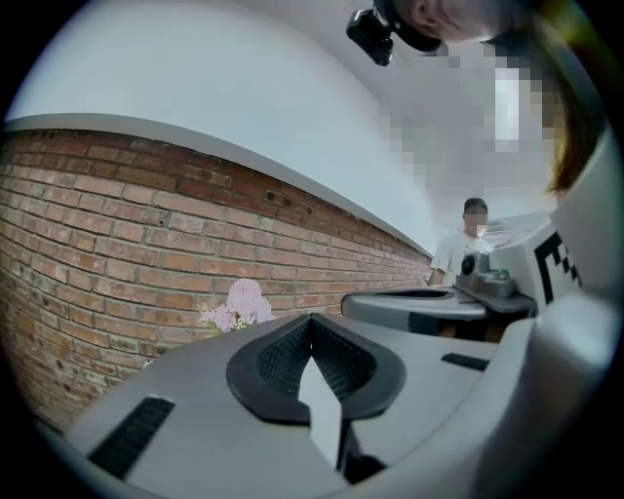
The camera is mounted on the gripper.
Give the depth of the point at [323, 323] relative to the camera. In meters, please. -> 0.094
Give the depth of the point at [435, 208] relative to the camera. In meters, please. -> 2.065
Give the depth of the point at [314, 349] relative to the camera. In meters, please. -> 0.100
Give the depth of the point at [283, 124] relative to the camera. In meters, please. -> 0.426
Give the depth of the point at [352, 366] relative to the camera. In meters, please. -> 0.065
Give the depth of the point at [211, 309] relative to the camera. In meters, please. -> 0.394
